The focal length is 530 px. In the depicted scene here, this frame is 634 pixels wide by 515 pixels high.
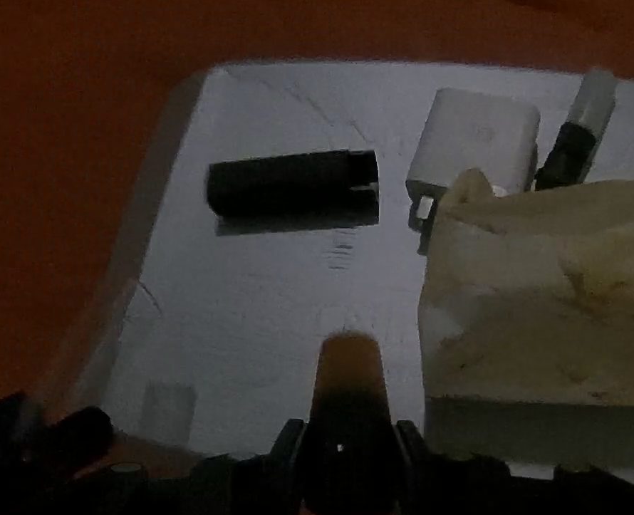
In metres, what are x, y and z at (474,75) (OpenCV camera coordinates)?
(0.090, -0.109, 0.288)

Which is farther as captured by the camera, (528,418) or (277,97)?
(277,97)

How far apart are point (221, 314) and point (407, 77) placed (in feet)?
0.560

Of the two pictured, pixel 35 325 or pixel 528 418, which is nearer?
pixel 528 418

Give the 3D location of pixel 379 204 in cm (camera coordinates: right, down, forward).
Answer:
(3.1, -2.7, 26.5)

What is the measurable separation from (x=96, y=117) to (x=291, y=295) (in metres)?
0.206

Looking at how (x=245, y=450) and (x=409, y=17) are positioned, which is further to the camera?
(x=409, y=17)

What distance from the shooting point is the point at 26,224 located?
32.1 cm

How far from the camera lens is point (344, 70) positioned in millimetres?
305

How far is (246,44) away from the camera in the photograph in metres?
0.332

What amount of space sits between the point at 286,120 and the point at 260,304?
113mm

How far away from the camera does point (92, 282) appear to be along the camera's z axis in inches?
11.35

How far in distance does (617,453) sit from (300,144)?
0.229 meters

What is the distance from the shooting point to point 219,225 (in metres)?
0.275

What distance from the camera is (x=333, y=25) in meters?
0.323

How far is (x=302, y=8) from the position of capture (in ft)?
1.097

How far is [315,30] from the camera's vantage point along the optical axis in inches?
12.76

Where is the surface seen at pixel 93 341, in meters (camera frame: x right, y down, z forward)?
(-0.125, 0.044, 0.273)

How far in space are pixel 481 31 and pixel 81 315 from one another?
0.972 feet

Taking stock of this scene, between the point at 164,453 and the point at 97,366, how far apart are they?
6.4cm

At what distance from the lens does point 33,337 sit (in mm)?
289
